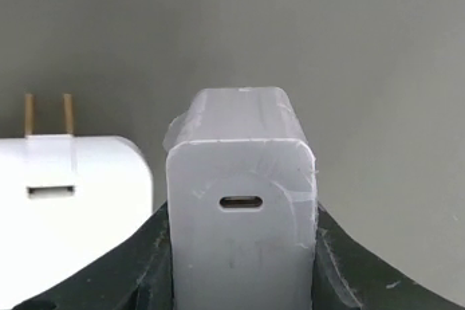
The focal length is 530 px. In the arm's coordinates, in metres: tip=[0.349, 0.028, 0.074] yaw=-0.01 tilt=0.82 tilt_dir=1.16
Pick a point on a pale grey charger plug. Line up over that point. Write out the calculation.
Pale grey charger plug: at (239, 247)
Going straight down, the gripper lands at: (187, 172)
Error right in the picture ≈ -0.017 m (measured in the arm's xy plane; from this camera angle, the point appears right of the landing spot)
Error up in the picture ≈ 0.003 m
Picture right, in the arm's axes = (cos(yaw), sin(yaw)) = (cos(-0.01), sin(-0.01)) = (1.000, -0.010)
Picture up, in the arm's axes = (-sin(yaw), cos(yaw)) = (0.010, 1.000)
Move = error right · picture right + error up · picture up = -0.017 · (1.000, -0.010) + 0.003 · (0.010, 1.000) = (-0.017, 0.003) m
Target = tip + move = (0.349, 0.028) + (-0.017, 0.003) = (0.332, 0.031) m
Distance to move = √((-0.017)² + 0.003²) = 0.017 m
Already lined up (within 0.02 m)? 0.017 < 0.02, so yes
